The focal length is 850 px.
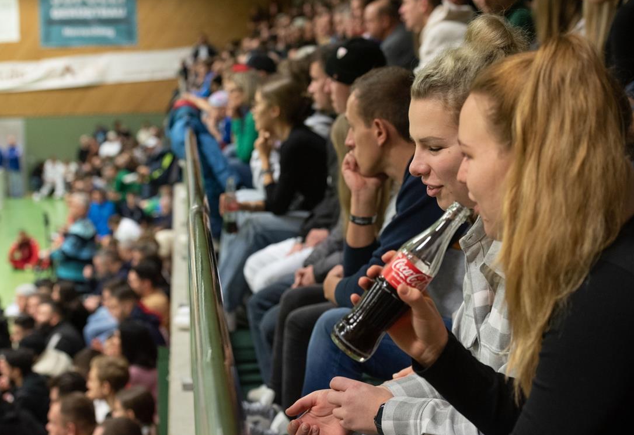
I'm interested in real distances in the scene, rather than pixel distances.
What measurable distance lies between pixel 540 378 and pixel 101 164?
1551 centimetres

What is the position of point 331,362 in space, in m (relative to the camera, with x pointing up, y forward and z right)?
(-0.32, 1.89, 0.03)

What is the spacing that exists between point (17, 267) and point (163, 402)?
9276 mm

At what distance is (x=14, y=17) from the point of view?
55.5 ft

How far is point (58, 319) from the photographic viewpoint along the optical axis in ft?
20.8

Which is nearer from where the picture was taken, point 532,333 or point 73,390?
point 532,333

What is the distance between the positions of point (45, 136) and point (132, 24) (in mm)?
3162

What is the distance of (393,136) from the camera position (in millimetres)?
2148

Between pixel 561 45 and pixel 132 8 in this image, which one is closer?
pixel 561 45

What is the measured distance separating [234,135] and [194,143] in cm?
182

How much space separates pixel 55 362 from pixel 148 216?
4391 mm

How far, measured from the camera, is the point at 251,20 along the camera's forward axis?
16.8 meters

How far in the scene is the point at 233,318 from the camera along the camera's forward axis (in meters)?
3.61

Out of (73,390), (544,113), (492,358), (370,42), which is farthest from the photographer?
(73,390)

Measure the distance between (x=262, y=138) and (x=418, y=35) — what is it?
107cm

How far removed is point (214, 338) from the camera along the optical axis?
121cm

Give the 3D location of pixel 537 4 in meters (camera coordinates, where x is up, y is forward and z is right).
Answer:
(0.82, 3.27, 0.84)

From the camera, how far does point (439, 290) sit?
1912 millimetres

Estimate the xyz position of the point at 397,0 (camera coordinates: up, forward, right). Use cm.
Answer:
(132, 520, 49)

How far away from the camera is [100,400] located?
4056 millimetres

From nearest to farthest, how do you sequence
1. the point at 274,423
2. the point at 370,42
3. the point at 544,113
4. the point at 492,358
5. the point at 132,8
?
the point at 544,113 → the point at 492,358 → the point at 274,423 → the point at 370,42 → the point at 132,8

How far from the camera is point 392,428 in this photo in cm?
132

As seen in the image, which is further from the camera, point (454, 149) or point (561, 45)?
point (454, 149)
